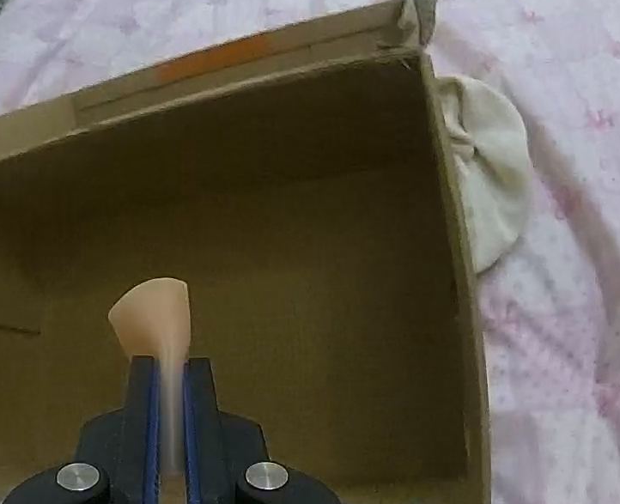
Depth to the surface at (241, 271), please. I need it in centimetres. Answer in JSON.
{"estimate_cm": 31.0}
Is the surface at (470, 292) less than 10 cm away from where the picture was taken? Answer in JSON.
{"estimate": false}
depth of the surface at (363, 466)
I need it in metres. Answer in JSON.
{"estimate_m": 0.262}
